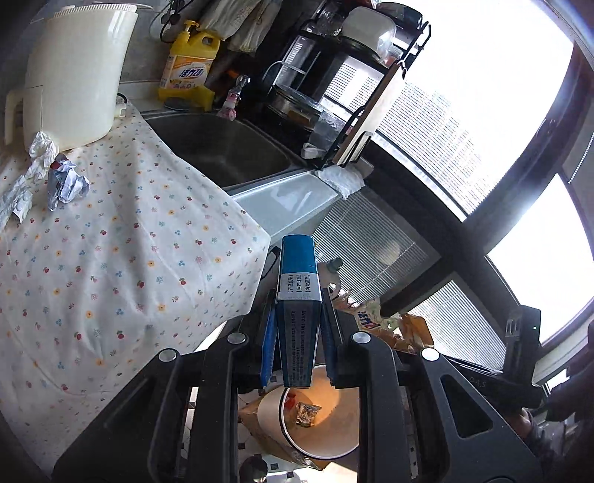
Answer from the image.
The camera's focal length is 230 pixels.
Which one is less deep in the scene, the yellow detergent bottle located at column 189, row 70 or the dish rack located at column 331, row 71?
The yellow detergent bottle
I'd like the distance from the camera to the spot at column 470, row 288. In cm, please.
67.1 cm
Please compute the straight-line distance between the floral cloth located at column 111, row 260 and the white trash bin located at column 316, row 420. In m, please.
0.697 m
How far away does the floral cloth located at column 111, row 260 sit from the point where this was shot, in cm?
18.3 cm
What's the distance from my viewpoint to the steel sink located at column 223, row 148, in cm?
61.4 cm
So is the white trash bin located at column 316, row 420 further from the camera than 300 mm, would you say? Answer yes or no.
Yes
